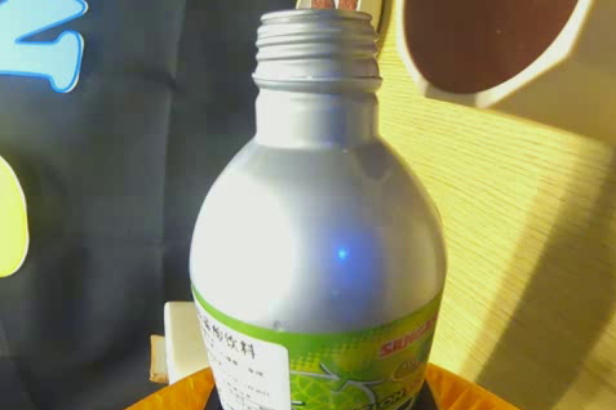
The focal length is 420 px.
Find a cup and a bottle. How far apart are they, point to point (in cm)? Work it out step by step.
Cup: pixel (496, 26), depth ≈ 13.7 cm
Bottle: pixel (318, 252), depth ≈ 8.1 cm
Difference across the image ≈ 10.9 cm
Depth difference = 13.7 − 8.1 = 5.6 cm
Distance = √(difference across the image² + depth difference²) = √(10.9² + 5.6²) = 12.3 cm
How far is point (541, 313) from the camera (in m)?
0.197
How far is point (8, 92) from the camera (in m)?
0.557
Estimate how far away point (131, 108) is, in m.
0.636
